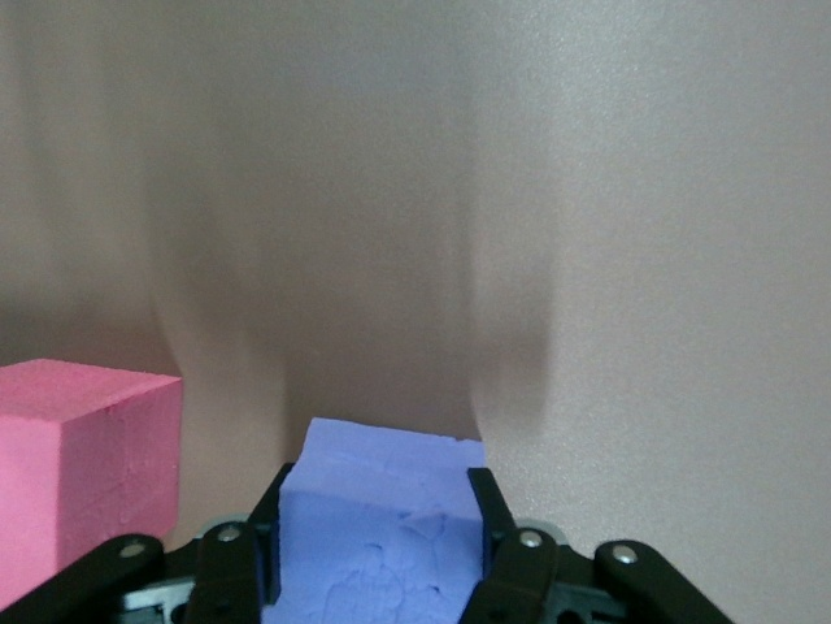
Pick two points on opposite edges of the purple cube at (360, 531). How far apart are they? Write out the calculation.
True span ≈ 5.0 cm
Opposite edges: (280, 519), (482, 550)
Span in the image = √((482 − 280)² + (550 − 519)²) = 204 px
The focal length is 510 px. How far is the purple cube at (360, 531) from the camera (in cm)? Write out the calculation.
Distance from the camera = focal length × true span / span in the image = 510 × 5.0 / 204 = 12.5 cm
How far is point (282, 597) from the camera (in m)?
0.124
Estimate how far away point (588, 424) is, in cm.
17.7
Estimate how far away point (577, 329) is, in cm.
17.5
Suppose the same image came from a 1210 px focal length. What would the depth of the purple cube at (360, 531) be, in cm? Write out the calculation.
Distance from the camera = focal length × true span / span in the image = 1210 × 5.0 / 204 = 29.7 cm
